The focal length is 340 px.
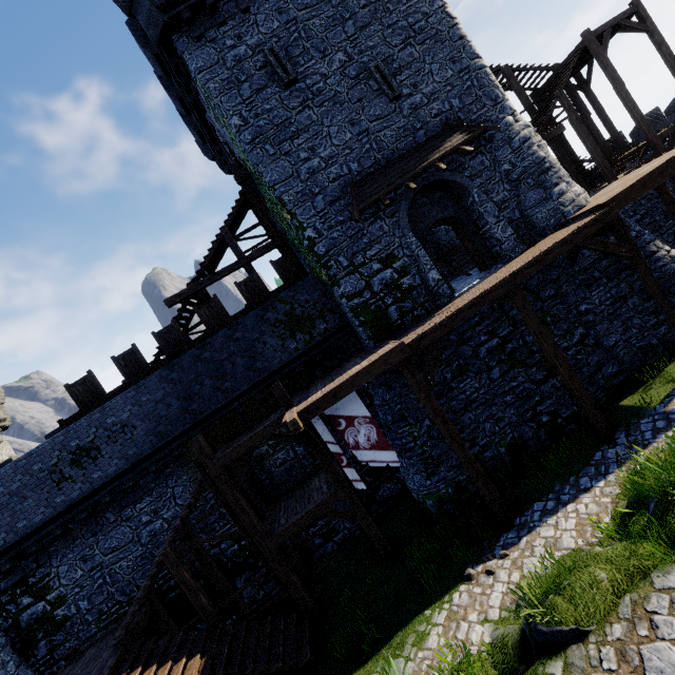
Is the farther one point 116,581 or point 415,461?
point 116,581

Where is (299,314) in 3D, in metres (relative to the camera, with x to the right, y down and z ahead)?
(-1.65, -0.97, 14.47)

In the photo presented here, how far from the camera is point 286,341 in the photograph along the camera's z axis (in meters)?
14.3

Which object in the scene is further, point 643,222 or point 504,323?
point 643,222

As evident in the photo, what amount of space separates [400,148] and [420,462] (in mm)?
11516

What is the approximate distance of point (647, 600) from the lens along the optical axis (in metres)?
4.61

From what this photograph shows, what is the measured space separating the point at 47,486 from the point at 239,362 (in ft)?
27.6

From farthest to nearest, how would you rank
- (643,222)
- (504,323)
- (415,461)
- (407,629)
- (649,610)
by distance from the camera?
(643,222)
(504,323)
(415,461)
(407,629)
(649,610)

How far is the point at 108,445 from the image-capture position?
1314cm

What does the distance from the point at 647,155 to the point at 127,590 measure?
106ft

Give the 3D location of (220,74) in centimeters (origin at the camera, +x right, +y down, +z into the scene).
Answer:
(-431, -974, 1249)

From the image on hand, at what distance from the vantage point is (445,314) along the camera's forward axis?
10.2 m

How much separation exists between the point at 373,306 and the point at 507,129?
28.3 ft

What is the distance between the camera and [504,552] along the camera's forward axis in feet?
28.5

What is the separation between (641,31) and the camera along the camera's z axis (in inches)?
652

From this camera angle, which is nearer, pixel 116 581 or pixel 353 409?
pixel 353 409

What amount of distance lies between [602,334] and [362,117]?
472 inches

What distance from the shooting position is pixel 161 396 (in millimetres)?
13523

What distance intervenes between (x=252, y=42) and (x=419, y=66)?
6.35 m

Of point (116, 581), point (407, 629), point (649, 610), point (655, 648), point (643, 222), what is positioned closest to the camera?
point (655, 648)

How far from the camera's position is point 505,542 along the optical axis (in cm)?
910

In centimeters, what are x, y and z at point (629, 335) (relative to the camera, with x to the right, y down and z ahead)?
(1047, -6, 1212)

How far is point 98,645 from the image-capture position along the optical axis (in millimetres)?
11258
